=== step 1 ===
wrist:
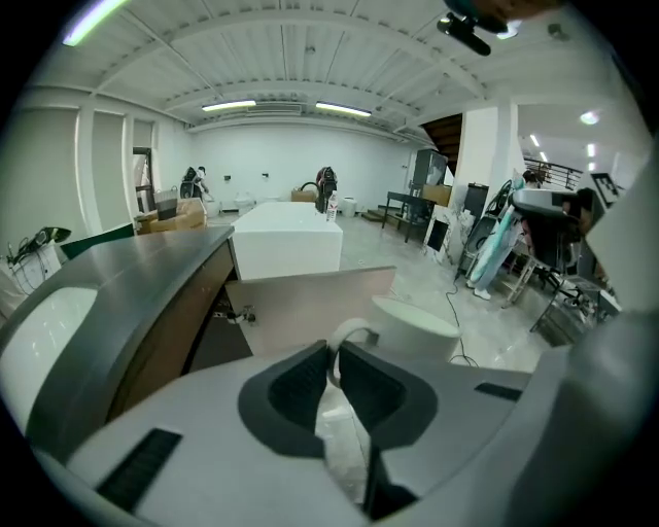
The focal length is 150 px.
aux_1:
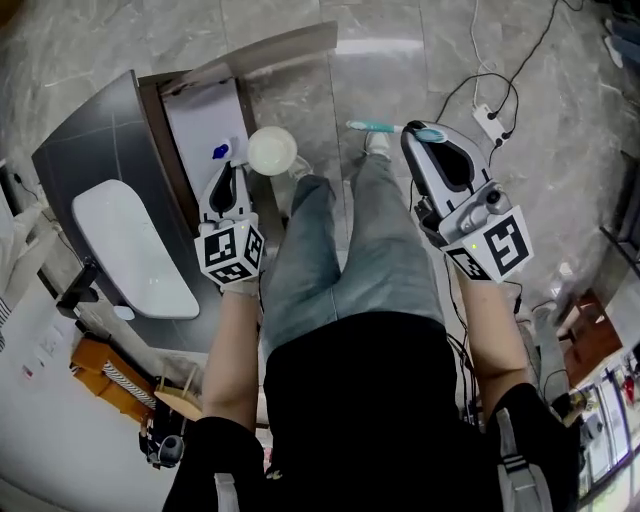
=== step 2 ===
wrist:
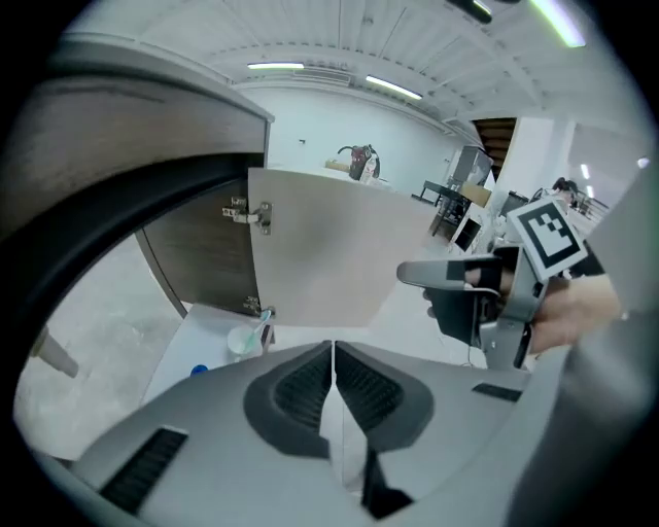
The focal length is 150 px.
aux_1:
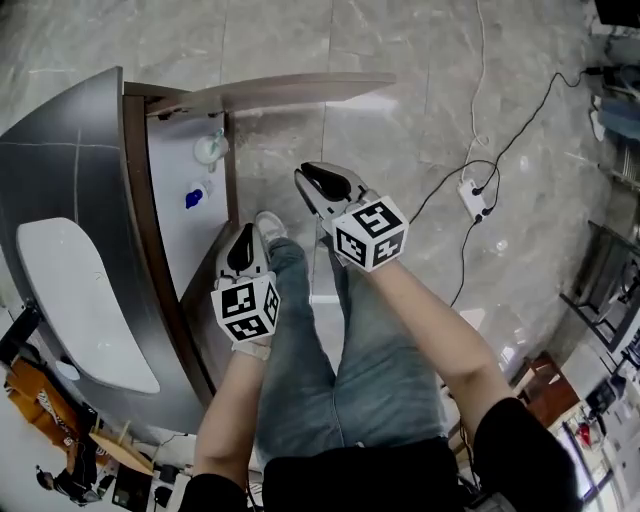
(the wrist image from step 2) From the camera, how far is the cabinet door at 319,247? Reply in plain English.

Along the camera's viewing axis, the cabinet door at 319,247 is 31cm out.

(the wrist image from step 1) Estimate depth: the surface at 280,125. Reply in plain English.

The estimated depth of the surface at 280,125 from the camera is 324cm.

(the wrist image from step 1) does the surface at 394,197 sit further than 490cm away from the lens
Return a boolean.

False

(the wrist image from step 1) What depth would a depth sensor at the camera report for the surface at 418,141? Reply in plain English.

From the lens, the surface at 418,141 is about 341cm away.

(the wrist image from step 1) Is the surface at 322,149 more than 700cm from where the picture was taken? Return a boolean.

False

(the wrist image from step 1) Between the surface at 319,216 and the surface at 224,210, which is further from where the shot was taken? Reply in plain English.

Depth comparison of the surface at 224,210 and the surface at 319,216: the farther is the surface at 224,210.

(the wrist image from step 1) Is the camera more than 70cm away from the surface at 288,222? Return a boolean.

True

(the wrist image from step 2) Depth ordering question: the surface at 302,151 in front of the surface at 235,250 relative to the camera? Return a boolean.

False

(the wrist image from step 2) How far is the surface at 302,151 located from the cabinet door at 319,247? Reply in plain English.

The distance separating the surface at 302,151 and the cabinet door at 319,247 is roughly 469cm.

